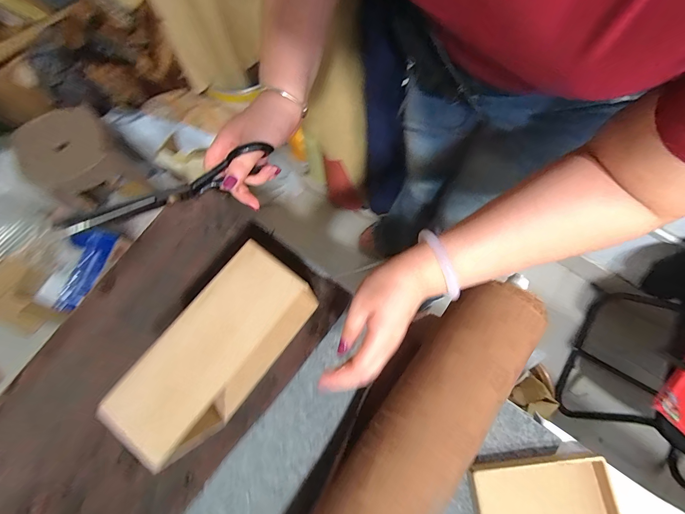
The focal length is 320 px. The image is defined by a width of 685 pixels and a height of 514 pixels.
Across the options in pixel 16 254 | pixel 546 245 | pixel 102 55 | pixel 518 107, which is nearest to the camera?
pixel 546 245

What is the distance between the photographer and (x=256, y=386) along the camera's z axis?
0.489 m

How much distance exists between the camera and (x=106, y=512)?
17.04 inches

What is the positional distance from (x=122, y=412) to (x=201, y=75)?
1068 millimetres

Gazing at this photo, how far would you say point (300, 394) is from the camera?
48.5 cm

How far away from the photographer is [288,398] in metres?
0.483

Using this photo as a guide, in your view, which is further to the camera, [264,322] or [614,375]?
[614,375]

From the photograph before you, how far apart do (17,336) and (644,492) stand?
6.312ft

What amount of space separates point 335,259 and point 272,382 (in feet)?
2.860

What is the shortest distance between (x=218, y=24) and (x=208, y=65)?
4.74 inches

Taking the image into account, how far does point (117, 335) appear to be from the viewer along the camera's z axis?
0.485 meters

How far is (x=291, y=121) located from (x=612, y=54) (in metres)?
0.298

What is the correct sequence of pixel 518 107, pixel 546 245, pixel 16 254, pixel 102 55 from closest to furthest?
pixel 546 245 < pixel 518 107 < pixel 102 55 < pixel 16 254

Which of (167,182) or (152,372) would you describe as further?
(167,182)

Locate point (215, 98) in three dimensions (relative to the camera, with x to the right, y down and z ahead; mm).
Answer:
(-441, -551, 1094)

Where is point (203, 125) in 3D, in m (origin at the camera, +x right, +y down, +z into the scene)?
(-0.474, -0.448, 1.078)

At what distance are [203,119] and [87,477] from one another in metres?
1.009

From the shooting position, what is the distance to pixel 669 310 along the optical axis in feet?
3.351

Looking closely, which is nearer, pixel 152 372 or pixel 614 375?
pixel 152 372

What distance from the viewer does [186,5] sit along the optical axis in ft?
2.887

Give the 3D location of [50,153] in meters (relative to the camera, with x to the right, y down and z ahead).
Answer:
(-0.849, -0.302, 0.919)

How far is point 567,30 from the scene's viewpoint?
20.2cm

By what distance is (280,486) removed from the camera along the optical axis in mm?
451
